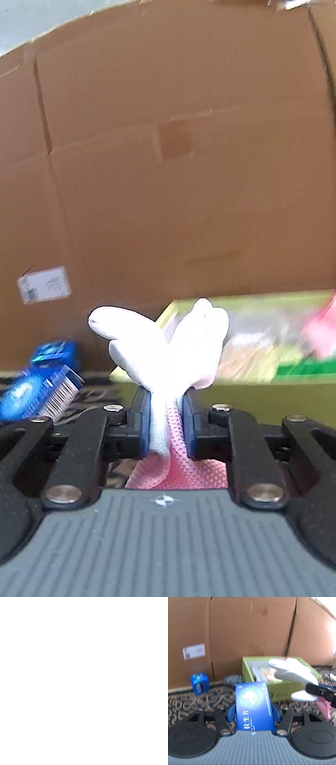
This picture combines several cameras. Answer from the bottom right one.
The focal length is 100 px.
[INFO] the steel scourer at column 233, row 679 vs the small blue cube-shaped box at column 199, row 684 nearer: small blue cube-shaped box
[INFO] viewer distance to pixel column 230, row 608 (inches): 9
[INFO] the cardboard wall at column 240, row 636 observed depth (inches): 12
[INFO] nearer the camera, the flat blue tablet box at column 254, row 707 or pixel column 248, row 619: flat blue tablet box at column 254, row 707
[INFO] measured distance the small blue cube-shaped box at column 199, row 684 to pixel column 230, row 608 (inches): 11
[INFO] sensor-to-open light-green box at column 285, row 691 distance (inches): 11
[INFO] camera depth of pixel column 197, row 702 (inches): 11
